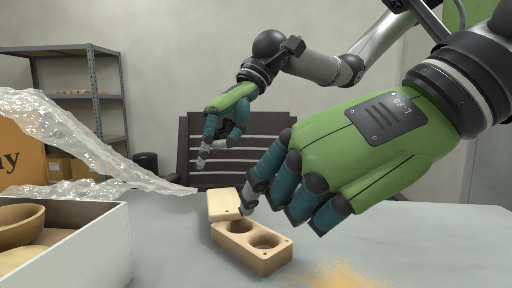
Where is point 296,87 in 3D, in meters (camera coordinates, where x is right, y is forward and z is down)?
(0.408, 2.484, -0.570)

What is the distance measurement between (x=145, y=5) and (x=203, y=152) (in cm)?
281.3

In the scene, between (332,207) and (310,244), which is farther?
(310,244)

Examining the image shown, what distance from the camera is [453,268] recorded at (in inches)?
10.24

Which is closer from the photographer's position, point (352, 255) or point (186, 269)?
point (186, 269)

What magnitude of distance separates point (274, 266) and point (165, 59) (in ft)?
9.043

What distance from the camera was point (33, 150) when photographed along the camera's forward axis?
0.486 m

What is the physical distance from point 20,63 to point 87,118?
1.003m

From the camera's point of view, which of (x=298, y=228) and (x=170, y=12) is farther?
(x=170, y=12)

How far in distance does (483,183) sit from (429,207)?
0.321m

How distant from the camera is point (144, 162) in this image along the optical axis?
2517 mm

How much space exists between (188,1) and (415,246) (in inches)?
111.23

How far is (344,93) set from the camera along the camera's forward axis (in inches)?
95.77

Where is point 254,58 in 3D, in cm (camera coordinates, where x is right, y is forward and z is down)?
(-0.3, 46.5, -16.1)

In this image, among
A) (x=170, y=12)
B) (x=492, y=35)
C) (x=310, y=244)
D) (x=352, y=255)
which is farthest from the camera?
(x=170, y=12)

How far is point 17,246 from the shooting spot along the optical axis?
0.202 metres

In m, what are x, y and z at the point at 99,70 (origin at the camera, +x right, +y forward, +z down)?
(-1.739, 2.738, -0.817)

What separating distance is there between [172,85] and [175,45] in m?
0.412

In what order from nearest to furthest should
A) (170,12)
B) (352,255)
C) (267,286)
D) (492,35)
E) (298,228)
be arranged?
(492,35) → (267,286) → (352,255) → (298,228) → (170,12)

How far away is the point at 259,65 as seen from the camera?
43.1 centimetres

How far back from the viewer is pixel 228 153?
1.129 meters

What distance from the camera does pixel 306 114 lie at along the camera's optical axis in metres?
2.516

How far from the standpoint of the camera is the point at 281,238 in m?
0.276
